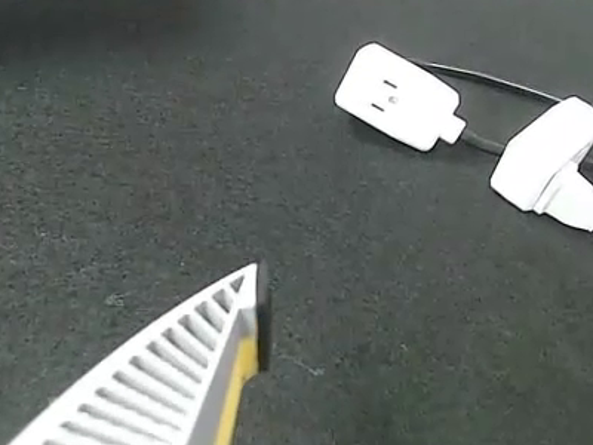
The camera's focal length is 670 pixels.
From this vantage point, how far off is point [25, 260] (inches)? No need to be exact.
9 inches
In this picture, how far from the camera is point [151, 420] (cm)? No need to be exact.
9 centimeters
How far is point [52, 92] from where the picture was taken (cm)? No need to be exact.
30 centimeters
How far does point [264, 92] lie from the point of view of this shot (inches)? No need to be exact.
12 inches
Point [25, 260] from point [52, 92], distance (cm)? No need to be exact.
10 centimeters
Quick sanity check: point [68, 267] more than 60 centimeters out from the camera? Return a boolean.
false
